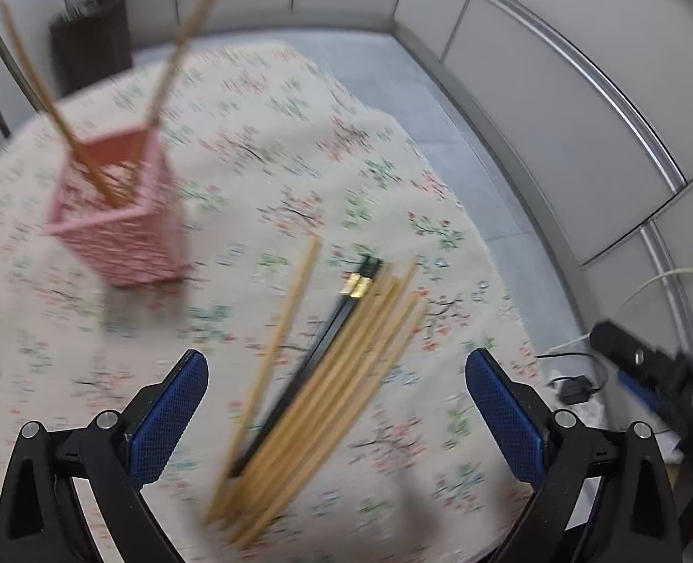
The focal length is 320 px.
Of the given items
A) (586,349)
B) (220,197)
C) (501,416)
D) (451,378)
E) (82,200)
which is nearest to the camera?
(501,416)

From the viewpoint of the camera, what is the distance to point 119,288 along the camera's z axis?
0.696 feet

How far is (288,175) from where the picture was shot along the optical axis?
0.937 ft

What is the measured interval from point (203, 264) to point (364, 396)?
16.0 centimetres

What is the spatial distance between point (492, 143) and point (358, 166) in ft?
2.182

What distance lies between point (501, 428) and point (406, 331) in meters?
0.167

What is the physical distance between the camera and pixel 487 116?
73.1cm

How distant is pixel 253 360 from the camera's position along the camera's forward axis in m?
0.214

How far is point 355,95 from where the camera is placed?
0.773 m

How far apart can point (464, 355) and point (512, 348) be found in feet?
0.177

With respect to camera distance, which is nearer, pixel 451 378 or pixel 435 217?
pixel 451 378

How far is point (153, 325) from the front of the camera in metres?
0.208

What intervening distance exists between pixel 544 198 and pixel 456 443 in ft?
2.143

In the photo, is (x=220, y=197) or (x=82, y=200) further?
(x=220, y=197)

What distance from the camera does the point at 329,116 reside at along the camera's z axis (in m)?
0.312

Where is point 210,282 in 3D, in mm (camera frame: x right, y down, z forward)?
(-105, 2, 231)

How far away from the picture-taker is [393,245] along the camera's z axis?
0.898 feet

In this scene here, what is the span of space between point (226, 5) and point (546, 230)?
1.212m

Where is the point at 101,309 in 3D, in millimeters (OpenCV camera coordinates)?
(-197, 26, 201)

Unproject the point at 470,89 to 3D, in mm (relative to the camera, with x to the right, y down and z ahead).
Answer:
(364, -548, 746)

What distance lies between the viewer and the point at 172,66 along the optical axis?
0.454 ft

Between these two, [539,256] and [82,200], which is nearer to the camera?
[82,200]

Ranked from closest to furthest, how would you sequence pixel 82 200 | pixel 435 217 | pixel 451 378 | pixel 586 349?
pixel 82 200 → pixel 451 378 → pixel 435 217 → pixel 586 349
